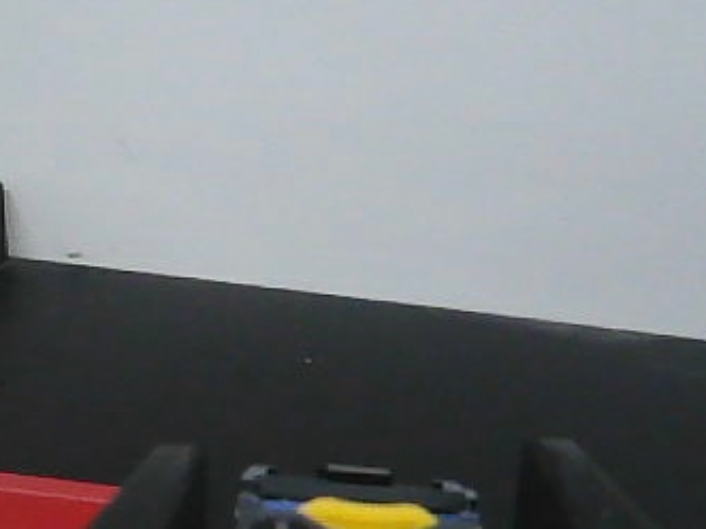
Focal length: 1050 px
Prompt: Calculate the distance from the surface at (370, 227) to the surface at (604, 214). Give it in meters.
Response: about 0.19 m

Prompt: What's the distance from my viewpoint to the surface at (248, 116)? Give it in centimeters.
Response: about 86 cm

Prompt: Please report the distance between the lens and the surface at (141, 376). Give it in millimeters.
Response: about 746 mm

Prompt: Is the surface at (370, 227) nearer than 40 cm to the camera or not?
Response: nope

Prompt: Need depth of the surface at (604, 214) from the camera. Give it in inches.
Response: about 34 in

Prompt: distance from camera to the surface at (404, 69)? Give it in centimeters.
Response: about 83 cm

